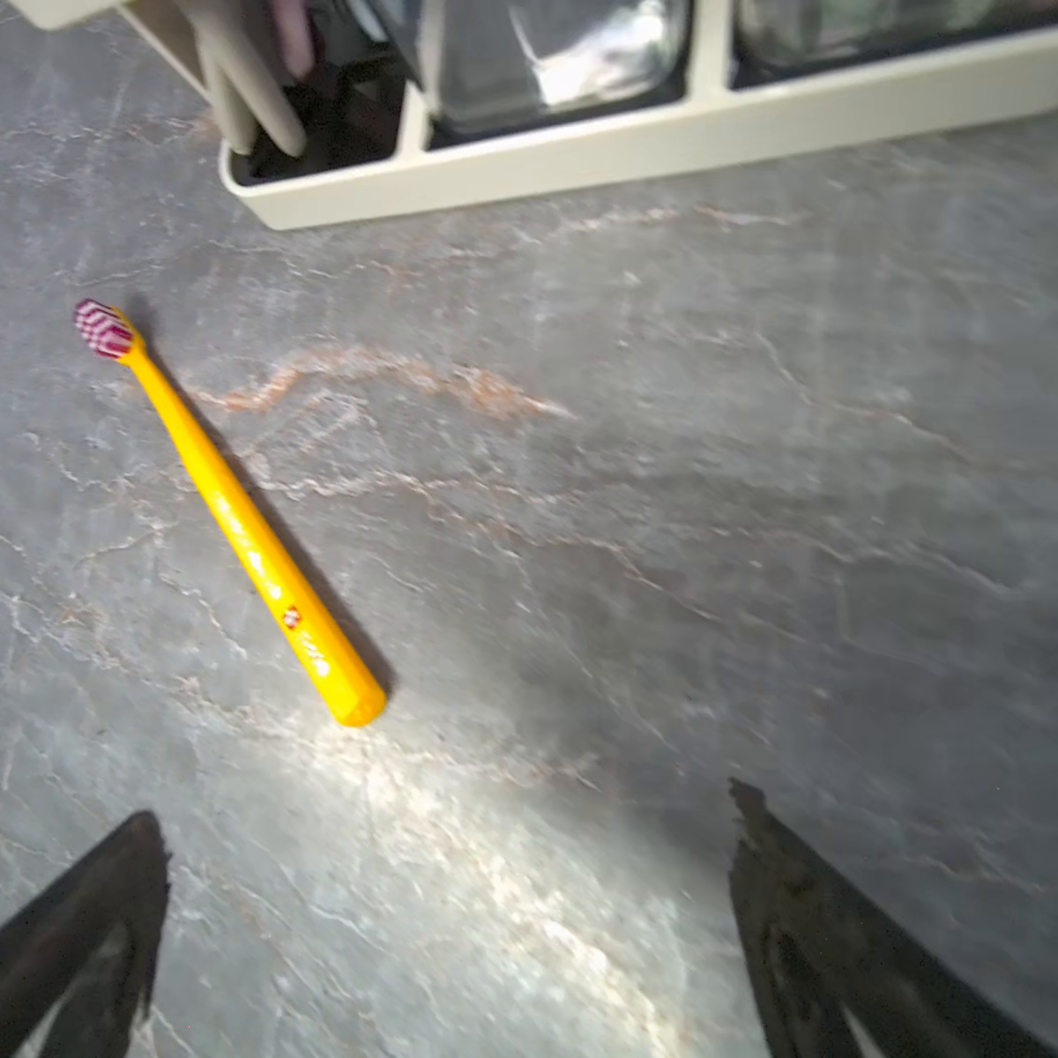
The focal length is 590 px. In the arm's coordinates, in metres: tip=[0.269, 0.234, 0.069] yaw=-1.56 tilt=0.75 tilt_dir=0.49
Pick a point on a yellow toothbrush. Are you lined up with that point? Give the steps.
Yellow toothbrush: at (353, 696)
Where the gripper would land if lowered straight down: (538, 776)
Error right in the image ~ -0.048 m
Error up in the image ~ 0.017 m
Image right, in the arm's axes = (cos(yaw), sin(yaw)) = (cos(-1.56), sin(-1.56)) = (0.011, -1.000)
Image up, in the arm's axes = (-sin(yaw), cos(yaw)) = (1.000, 0.011)
Move = error right * image right + error up * image up = -0.048 * (0.011, -1.000) + 0.017 * (1.000, 0.011) = (0.016, 0.048) m
Goal = tip + move = (0.269, 0.234) + (0.016, 0.048) = (0.285, 0.282) m
Distance to move = sqrt(0.016**2 + 0.048**2) = 0.051 m
Lined up (within 0.02 m)? 0.051 >= 0.02, so no
